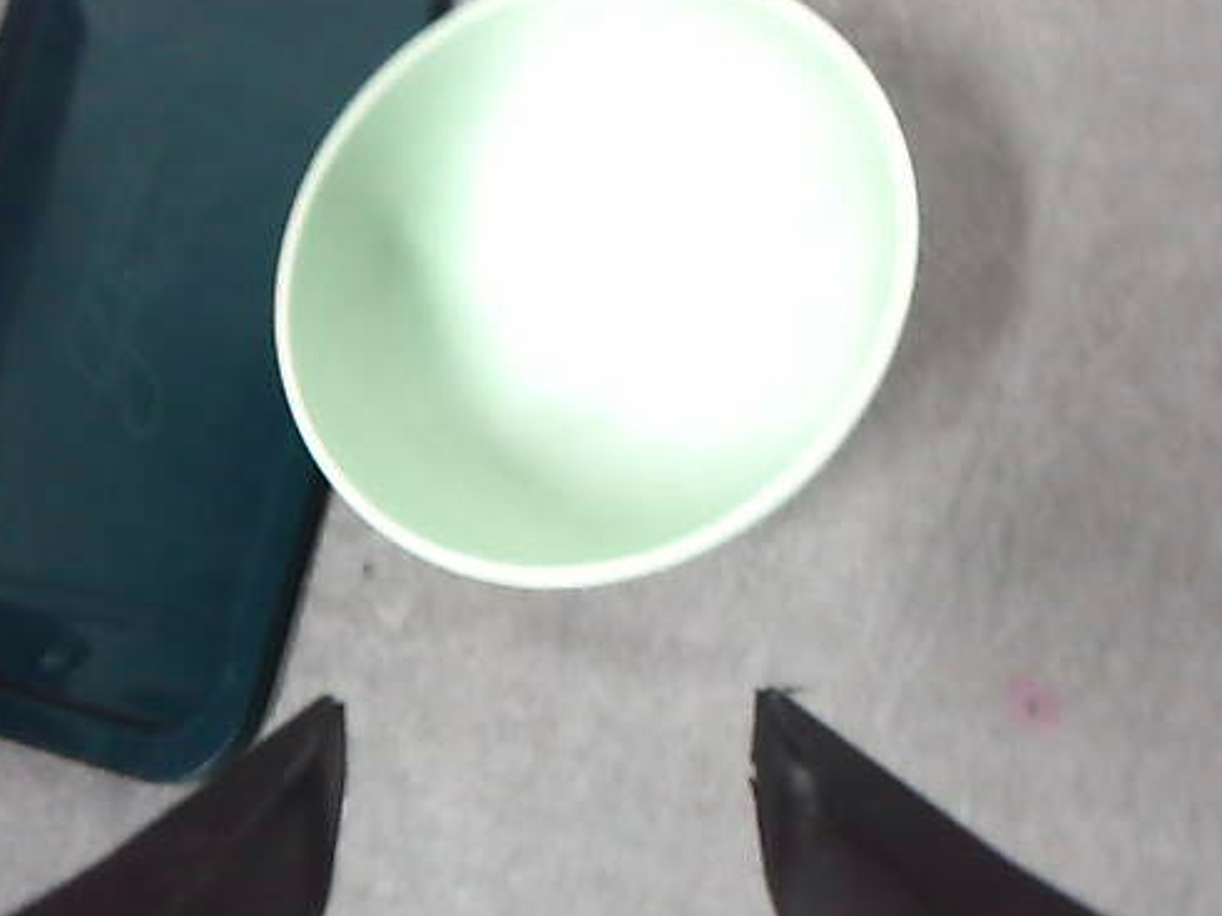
Is the green bowl's width under 2.5 inches? Reply YES or NO.
=> NO
Guess how far the green bowl is from the lens. (Unit: inches)
=> 11.5 inches
